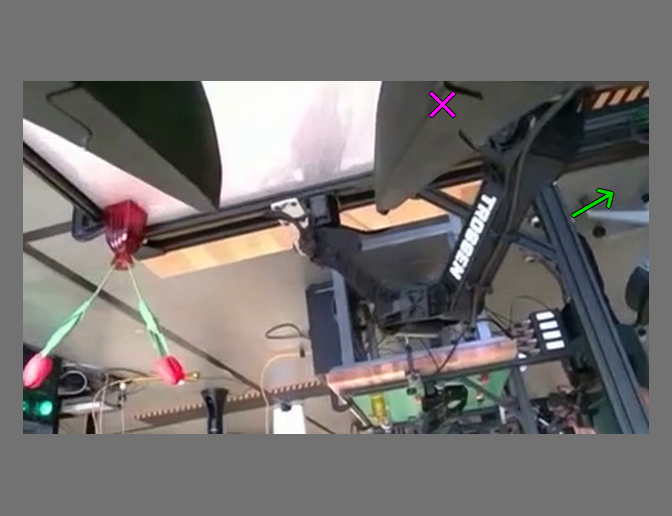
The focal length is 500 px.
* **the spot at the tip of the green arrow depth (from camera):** 9 feet
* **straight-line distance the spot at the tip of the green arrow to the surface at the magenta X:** 10 feet
